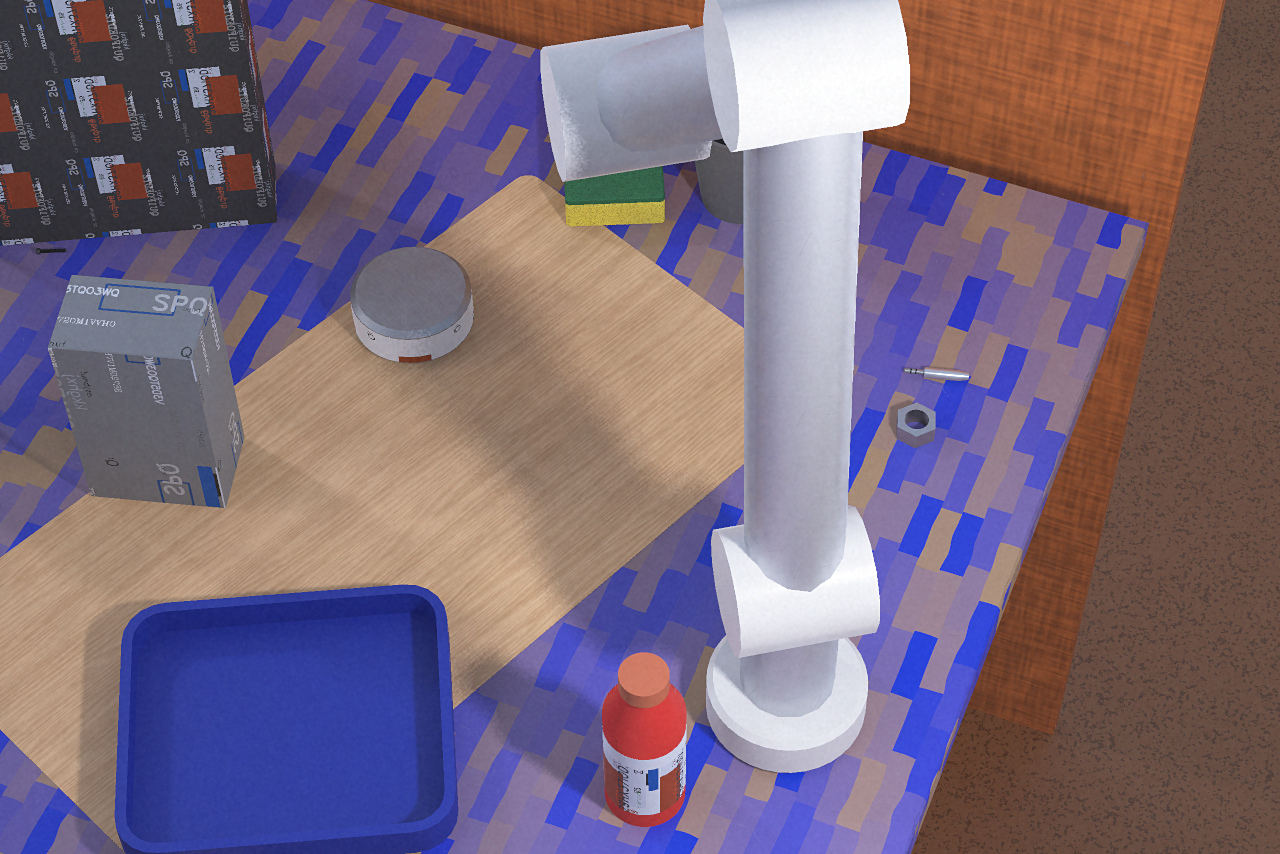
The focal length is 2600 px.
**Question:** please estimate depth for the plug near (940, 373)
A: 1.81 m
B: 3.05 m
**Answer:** A

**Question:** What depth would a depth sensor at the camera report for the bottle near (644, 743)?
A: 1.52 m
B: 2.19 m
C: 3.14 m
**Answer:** A

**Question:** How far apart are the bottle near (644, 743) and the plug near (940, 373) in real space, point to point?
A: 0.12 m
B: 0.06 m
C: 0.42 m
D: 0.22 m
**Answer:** C

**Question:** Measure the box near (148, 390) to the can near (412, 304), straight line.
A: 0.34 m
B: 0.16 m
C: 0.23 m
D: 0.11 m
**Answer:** C

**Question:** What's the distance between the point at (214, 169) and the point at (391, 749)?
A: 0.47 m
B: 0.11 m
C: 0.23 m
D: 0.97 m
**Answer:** A

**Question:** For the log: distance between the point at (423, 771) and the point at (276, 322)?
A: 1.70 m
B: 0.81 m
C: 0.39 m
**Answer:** C

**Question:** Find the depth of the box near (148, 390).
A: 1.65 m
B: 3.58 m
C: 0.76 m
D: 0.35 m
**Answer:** A

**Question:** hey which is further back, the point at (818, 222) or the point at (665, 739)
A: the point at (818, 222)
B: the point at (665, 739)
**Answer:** B

